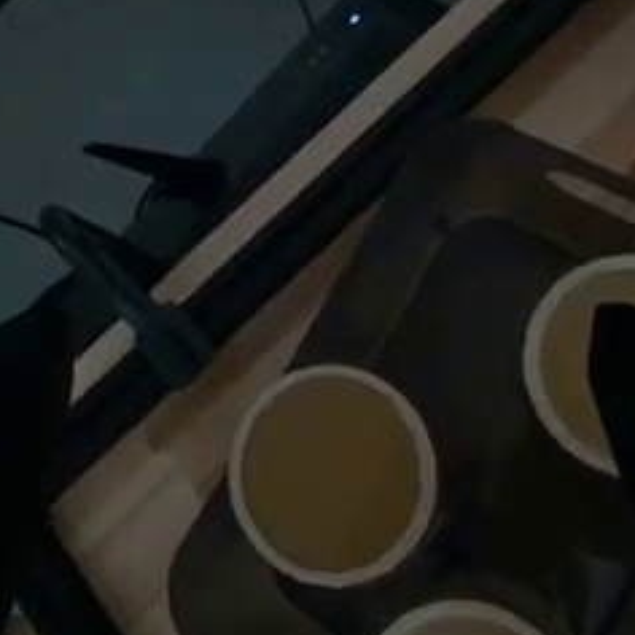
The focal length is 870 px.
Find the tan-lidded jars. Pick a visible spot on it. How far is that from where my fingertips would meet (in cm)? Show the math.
Where the fingertips would meet: at (342, 351), depth ≈ 11.0 cm
Tan-lidded jars: at (332, 474), depth ≈ 23.8 cm
Forward = object depth − fingertip depth = 23.8 − 11.0 = 12.8 cm
Right of the fingertips ≈ 0.9 cm
Down from the fingertips ≈ 5.6 cm
Straight-line distance = √(forward² + right² + down²) = √(12.8² + 0.9² + 5.6²) = 14.0 cm
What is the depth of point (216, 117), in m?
1.38
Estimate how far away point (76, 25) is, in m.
1.51
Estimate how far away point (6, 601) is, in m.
0.09
